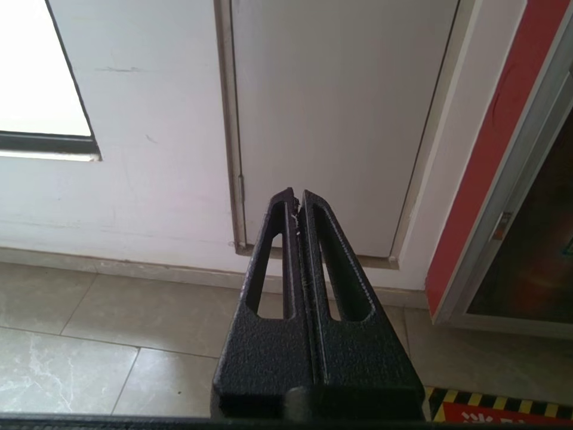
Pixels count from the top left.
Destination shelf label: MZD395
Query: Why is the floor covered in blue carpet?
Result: It isn't; the floor is pale tile.
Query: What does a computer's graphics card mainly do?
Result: It mainly processes and renders the images shown on the screen.
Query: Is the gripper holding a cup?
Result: No, it's holding nothing.
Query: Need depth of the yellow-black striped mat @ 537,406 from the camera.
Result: Around 1177 millimeters.
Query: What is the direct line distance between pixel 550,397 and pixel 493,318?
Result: Around 315 millimeters.
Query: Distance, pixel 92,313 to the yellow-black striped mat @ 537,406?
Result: Around 1479 millimeters.
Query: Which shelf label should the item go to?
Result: The item should go to shelf label MZD395.
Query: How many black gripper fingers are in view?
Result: There are two black gripper fingers.
